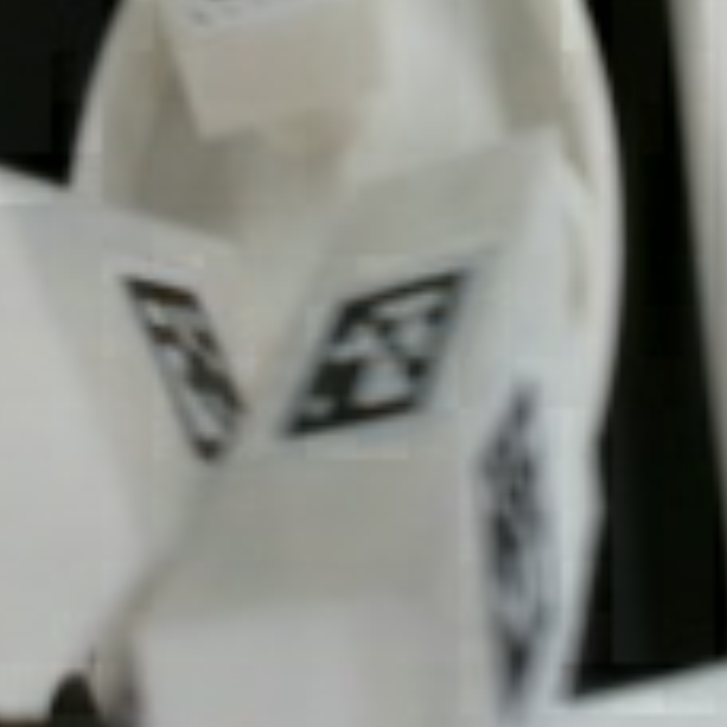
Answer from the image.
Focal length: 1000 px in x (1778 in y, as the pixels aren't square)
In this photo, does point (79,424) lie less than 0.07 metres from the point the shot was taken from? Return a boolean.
false
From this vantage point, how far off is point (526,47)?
Roughly 0.199 metres from the viewpoint.
